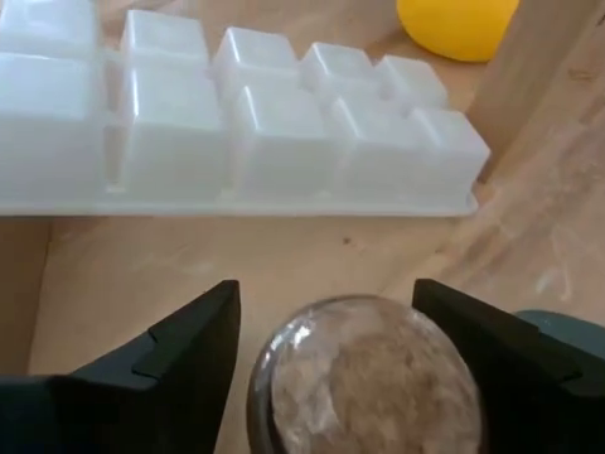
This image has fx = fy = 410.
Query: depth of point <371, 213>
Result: 130 mm
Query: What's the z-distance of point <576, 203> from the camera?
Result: 148 mm
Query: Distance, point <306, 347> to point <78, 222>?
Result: 98 mm
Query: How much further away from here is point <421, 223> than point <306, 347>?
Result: 75 mm
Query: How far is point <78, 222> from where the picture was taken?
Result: 126 mm
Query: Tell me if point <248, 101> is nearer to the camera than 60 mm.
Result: nope
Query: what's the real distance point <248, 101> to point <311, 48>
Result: 43 mm
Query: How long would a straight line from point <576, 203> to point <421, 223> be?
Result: 59 mm
